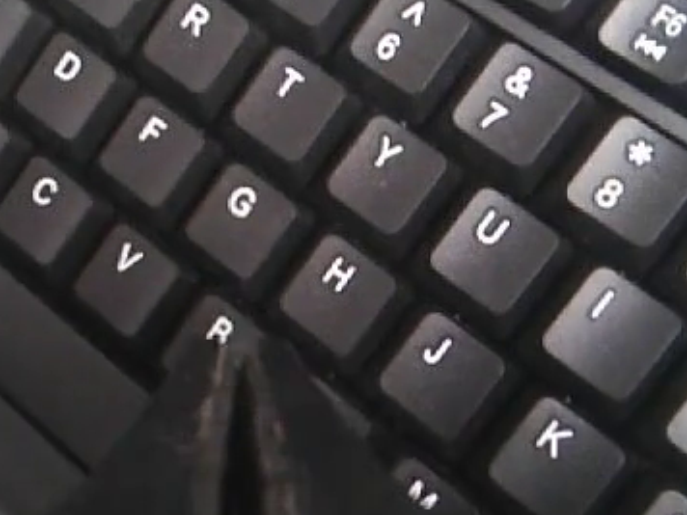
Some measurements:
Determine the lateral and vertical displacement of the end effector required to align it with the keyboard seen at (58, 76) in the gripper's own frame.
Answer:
Shift 3 centimetres left and 4 centimetres up.
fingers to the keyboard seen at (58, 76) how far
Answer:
About 7 centimetres straight-line.
